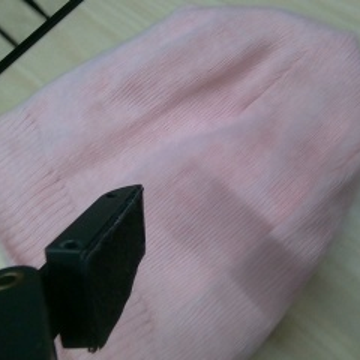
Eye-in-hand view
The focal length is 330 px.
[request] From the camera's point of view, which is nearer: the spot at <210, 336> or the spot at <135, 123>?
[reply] The spot at <210, 336>.
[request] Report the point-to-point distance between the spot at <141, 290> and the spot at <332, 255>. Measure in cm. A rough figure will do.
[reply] 9 cm.
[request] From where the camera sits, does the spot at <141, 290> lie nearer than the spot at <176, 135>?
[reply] Yes.
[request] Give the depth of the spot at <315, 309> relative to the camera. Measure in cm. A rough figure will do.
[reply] 15 cm.
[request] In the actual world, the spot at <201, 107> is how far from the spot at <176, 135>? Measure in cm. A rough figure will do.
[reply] 2 cm.
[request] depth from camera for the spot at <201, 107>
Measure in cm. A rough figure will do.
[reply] 18 cm.
